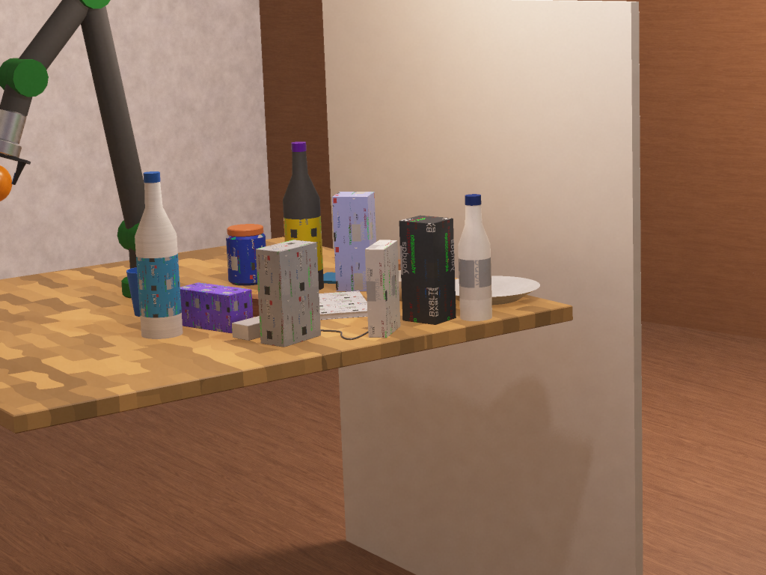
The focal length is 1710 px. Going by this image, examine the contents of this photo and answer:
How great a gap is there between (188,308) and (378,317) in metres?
0.383

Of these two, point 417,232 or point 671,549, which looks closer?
point 417,232

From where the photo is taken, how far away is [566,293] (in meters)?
3.506

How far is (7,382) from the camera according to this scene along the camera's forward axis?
2850 mm

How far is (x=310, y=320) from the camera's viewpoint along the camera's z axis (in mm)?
3067

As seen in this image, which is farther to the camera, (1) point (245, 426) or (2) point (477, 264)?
(1) point (245, 426)

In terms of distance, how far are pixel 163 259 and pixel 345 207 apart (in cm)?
48.3

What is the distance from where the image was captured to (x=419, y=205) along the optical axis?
3.898 m

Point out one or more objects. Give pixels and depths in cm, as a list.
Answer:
- bottle [157, 266]: 309.1 cm

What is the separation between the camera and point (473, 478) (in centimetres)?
387.6

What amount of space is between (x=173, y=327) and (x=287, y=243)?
26.9 centimetres

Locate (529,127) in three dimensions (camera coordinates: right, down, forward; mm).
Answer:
(304, -330, 3526)

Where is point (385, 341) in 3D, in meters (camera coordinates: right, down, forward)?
(0.005, 0.096, 3.031)

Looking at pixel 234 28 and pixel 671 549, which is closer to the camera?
pixel 671 549

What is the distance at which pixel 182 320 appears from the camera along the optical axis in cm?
321.3

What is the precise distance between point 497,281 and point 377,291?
0.454 m

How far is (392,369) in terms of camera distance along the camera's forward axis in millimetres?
4090

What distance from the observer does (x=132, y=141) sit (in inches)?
134.93
